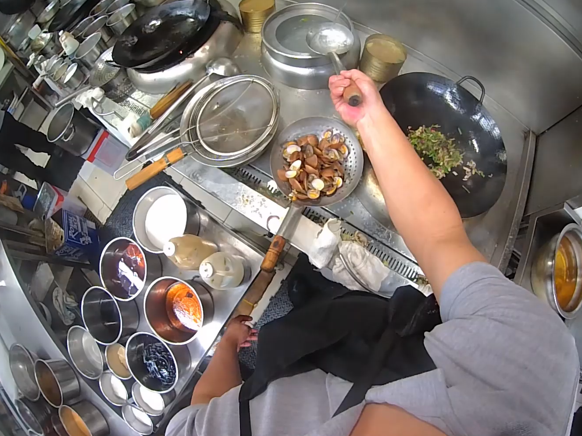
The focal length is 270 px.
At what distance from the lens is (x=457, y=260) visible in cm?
26.9

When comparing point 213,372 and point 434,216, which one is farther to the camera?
point 213,372

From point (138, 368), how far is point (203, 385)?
37.1cm

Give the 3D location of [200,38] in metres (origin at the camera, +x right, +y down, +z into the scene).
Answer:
(-0.382, -0.714, 0.866)

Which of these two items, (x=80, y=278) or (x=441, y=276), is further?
(x=80, y=278)

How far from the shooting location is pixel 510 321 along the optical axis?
0.157 meters

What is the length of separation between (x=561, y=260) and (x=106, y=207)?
8.321ft

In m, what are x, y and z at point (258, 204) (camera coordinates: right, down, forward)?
(-0.091, -0.037, 0.752)

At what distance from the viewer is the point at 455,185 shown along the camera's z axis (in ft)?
2.213

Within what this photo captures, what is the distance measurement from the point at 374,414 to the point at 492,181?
720 millimetres

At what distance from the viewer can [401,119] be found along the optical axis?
2.331 ft

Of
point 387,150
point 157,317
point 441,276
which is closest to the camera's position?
point 441,276

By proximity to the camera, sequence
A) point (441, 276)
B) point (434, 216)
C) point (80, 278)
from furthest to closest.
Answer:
point (80, 278) > point (434, 216) > point (441, 276)

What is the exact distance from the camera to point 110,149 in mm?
1456

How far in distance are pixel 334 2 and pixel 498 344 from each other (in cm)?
131.7

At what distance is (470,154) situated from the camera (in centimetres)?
67.8

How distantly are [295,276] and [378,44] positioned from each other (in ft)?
3.914

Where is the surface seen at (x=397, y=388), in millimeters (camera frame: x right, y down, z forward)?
(79, 133, 165)

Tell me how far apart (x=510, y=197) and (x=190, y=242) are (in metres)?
1.091

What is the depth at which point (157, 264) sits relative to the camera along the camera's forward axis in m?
0.730

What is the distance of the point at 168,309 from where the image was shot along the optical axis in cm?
70.6

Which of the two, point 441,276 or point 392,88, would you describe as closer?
point 441,276

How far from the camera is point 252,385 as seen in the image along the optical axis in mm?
250
